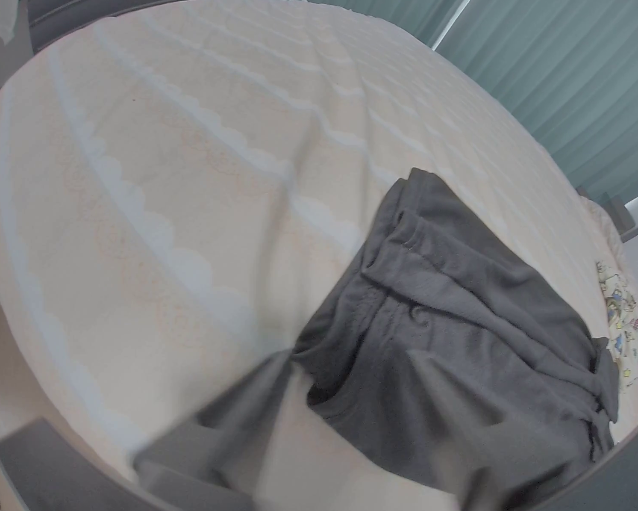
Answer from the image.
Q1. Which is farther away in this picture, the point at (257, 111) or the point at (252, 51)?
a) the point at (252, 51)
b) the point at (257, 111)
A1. a

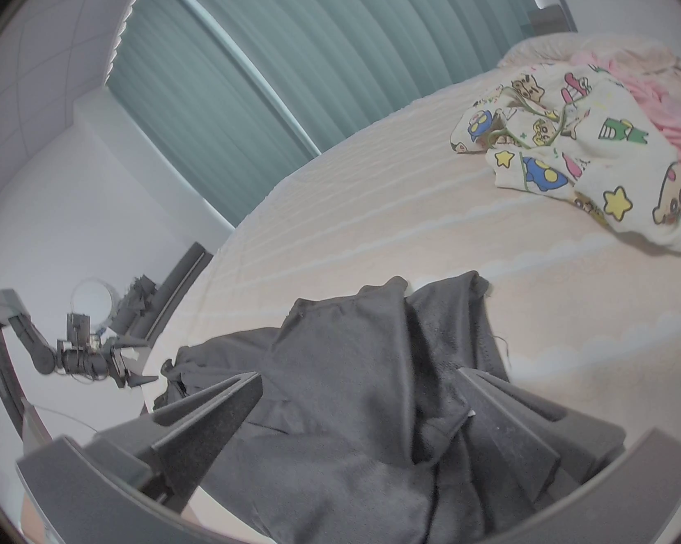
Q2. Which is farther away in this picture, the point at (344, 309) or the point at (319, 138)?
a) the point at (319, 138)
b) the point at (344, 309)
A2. a

